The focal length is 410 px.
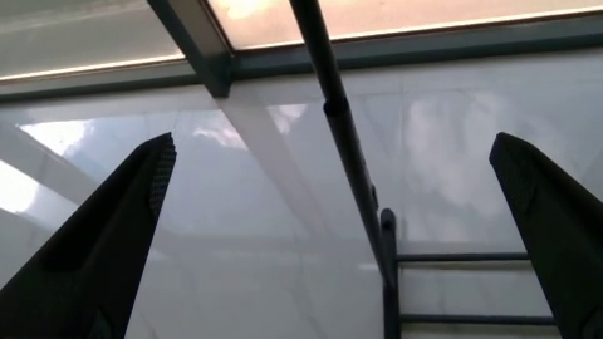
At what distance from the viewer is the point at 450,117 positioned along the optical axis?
77.6cm

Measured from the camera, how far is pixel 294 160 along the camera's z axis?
0.825 metres

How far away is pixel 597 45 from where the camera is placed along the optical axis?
0.757 m

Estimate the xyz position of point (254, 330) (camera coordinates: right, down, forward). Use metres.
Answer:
(-0.080, 0.271, 0.697)

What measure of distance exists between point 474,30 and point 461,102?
16.3cm

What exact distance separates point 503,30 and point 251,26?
535 mm

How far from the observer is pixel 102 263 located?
0.450 feet

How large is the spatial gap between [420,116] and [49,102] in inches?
38.68

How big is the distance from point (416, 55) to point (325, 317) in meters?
0.539

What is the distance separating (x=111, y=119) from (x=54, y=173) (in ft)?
0.621

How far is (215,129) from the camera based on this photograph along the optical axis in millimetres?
912

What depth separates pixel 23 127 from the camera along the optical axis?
1102 mm

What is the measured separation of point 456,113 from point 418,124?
7.2cm

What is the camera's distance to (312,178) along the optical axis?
797mm

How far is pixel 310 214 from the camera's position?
0.765m

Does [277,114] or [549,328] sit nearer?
[549,328]

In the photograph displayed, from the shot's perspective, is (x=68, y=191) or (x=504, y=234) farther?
(x=68, y=191)

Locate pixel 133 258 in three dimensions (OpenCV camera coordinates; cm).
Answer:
(-6.6, 3.5, 16.1)

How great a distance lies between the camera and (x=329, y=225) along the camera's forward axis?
0.748 metres

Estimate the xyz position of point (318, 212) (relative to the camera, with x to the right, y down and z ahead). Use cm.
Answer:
(3.1, 8.0, 76.3)
